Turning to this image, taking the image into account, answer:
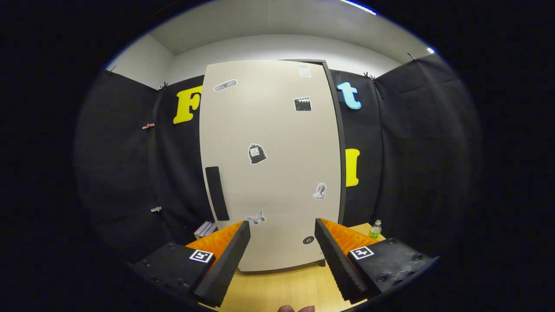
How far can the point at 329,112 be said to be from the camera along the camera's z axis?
35.4 cm

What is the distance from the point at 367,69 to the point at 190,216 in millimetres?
2023

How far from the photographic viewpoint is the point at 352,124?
35.84 inches

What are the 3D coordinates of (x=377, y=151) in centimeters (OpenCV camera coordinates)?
(76.7, -8.9, 94.1)

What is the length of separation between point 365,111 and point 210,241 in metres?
1.205

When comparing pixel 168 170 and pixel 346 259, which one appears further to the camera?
pixel 168 170

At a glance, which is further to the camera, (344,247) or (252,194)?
(252,194)

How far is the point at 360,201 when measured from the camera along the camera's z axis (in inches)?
38.43

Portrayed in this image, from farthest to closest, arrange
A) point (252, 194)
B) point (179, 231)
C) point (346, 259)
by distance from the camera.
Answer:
point (179, 231) → point (252, 194) → point (346, 259)

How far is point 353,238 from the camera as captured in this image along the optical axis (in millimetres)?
89

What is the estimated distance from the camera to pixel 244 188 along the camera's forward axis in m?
0.322

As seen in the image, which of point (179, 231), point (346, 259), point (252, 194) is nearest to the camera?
point (346, 259)

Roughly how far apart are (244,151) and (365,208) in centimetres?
114.4

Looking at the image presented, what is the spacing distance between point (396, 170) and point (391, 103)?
0.601 meters

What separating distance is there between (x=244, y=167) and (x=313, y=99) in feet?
0.882

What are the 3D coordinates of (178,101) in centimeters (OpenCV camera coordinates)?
(-69.6, -47.3, 69.8)

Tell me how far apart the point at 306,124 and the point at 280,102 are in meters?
0.089

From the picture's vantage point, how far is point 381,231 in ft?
2.890

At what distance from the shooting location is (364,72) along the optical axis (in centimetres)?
89.0

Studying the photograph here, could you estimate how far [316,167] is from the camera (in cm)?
35.4

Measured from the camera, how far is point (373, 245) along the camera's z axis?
0.215 ft

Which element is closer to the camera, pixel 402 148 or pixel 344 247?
pixel 344 247

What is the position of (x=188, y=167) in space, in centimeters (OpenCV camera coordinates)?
(-56.5, 4.4, 74.3)
